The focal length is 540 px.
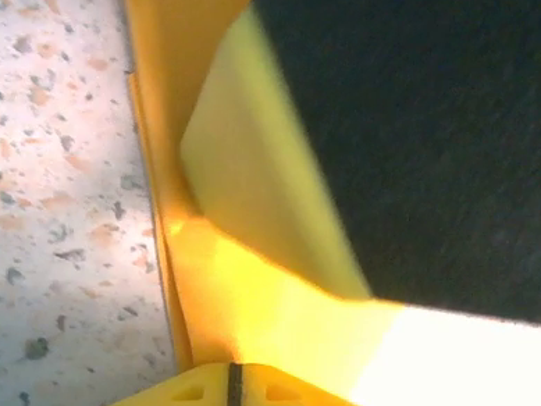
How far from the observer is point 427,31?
50 mm

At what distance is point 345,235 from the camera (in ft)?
0.198

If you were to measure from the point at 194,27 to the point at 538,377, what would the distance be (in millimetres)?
107

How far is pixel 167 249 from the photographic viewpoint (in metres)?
0.092

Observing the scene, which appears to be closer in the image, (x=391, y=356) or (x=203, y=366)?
(x=203, y=366)

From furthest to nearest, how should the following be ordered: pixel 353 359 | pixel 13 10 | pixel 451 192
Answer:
pixel 353 359
pixel 13 10
pixel 451 192

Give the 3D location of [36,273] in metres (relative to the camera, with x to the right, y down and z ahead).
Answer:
(-0.037, 0.011, 0.083)

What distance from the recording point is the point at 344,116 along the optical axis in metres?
0.056

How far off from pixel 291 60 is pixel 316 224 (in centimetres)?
1.8

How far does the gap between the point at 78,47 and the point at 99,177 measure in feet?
0.071

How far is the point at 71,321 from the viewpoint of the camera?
0.085m

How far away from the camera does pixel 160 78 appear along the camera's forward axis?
9.1cm

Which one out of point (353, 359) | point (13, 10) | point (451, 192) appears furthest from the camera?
point (353, 359)

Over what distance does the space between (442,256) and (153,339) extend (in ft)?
0.175

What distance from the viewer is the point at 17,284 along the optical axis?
3.21 inches

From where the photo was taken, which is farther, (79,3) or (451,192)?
(79,3)

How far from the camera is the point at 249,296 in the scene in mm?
94

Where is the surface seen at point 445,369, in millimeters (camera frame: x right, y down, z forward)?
(36, 35, 116)

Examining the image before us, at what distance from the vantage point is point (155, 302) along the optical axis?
91mm

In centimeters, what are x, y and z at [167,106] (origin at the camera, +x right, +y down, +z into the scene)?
(-1.8, -1.6, 9.1)

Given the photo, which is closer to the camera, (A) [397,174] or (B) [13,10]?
(A) [397,174]
